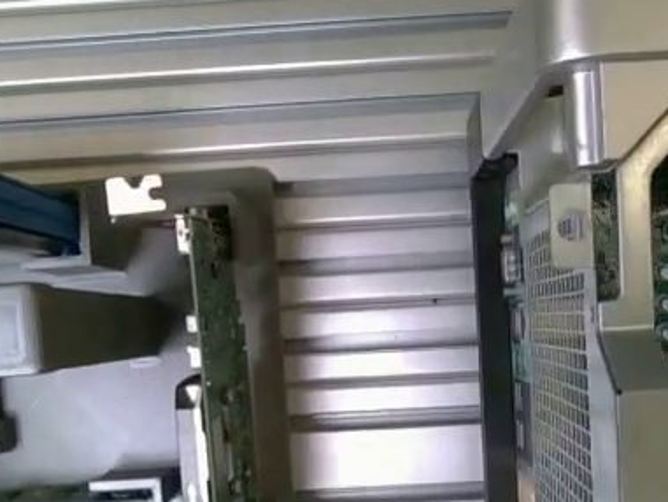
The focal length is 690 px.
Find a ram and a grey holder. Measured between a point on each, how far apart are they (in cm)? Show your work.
Ram: at (25, 495), depth ≈ 33.7 cm
Grey holder: at (71, 358), depth ≈ 23.6 cm
Offset in the image plane ≈ 9.5 cm
Depth offset = 33.7 − 23.6 = 10.1 cm
Total distance = √(offset in the image plane² + depth offset²) = √(9.5² + 10.1²) = 13.9 cm
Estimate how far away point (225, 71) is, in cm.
34.9
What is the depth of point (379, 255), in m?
0.351
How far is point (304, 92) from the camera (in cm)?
34.8
